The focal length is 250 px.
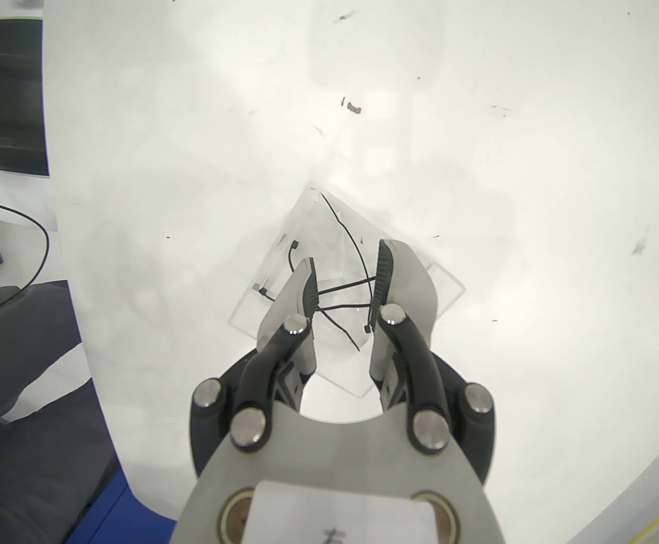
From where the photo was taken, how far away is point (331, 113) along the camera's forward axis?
13.4cm

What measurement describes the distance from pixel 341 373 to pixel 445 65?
0.673ft

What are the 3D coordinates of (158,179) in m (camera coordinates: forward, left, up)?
(0.151, 0.116, 0.051)

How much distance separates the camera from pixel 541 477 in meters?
0.213

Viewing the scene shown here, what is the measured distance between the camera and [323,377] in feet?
0.625

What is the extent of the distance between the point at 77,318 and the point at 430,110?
0.316m

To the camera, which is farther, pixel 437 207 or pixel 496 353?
pixel 496 353

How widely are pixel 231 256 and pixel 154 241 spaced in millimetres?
58

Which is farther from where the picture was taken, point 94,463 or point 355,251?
point 94,463

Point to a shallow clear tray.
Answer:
[443,279]

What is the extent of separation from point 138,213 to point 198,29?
0.383ft

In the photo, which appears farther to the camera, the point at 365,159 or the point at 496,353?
the point at 496,353

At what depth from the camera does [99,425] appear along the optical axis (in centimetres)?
41.0

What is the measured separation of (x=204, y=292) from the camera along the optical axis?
174 mm

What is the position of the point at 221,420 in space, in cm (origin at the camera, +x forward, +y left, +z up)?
(6.4, 3.2, -4.4)

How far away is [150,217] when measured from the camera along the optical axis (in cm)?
15.9

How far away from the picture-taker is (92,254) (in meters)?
0.172

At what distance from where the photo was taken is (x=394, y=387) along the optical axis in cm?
7.5
